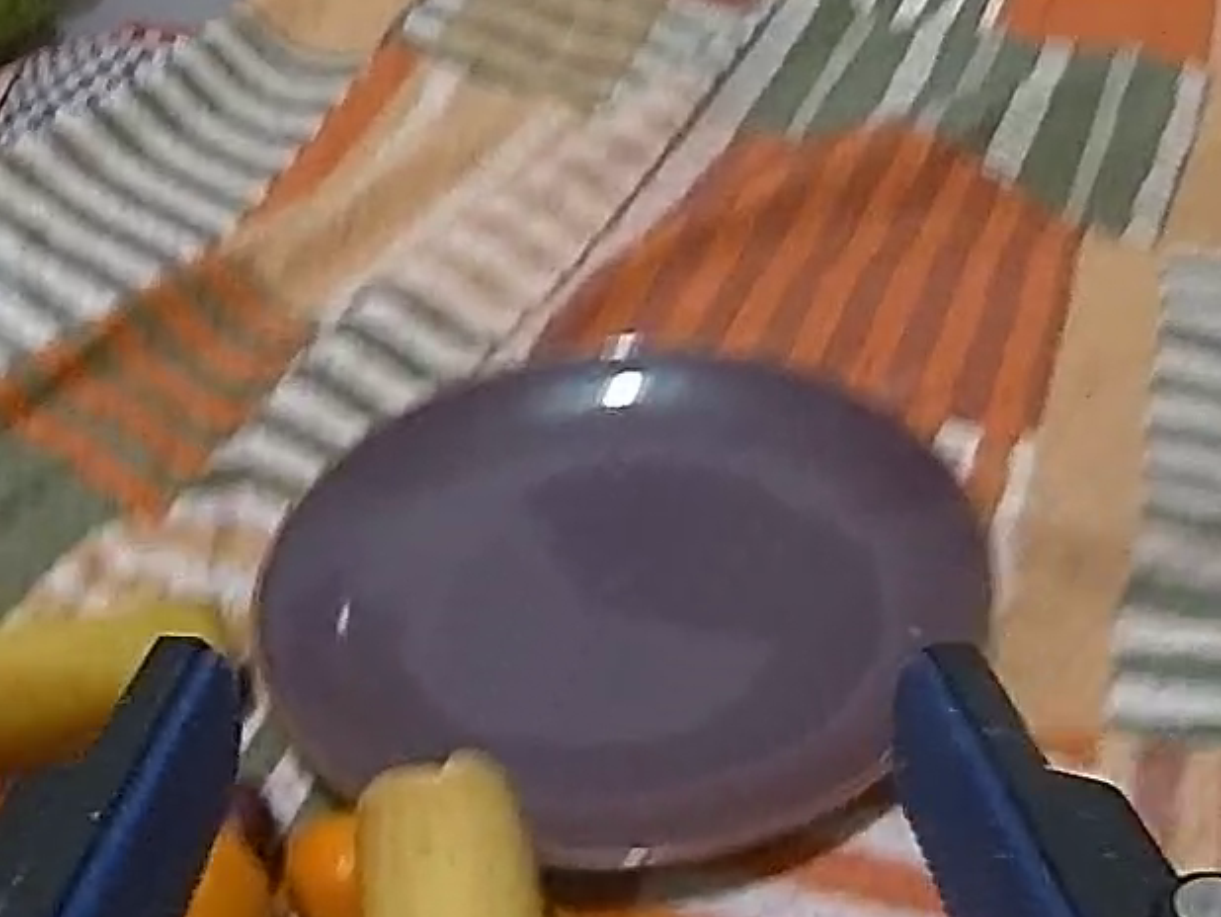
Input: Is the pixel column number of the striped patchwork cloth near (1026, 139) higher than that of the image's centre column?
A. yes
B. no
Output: A
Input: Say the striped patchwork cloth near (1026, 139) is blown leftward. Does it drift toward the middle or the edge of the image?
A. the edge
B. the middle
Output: B
